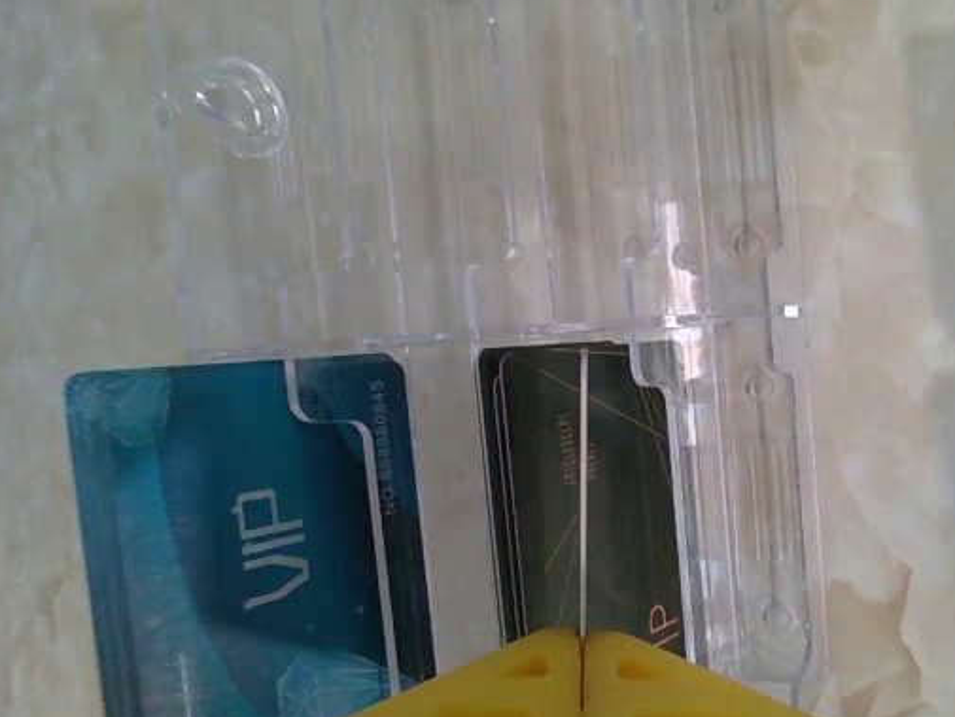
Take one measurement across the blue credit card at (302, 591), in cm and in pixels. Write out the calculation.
Real span ≈ 5.8 cm
Opposite edges: (93, 613), (425, 579)
Span in the image = √((425 − 93)² + (613 − 579)²) = 334 px
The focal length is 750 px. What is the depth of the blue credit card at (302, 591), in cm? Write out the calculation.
Depth = focal length × real span ÷ span in the image = 750 × 5.8 ÷ 334 = 13.0 cm
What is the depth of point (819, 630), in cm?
19.5
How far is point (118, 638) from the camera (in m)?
0.119
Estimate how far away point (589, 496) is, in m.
0.151
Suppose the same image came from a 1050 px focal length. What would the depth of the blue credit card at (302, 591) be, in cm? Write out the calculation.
Depth = focal length × real span ÷ span in the image = 1050 × 5.8 ÷ 334 = 18.2 cm
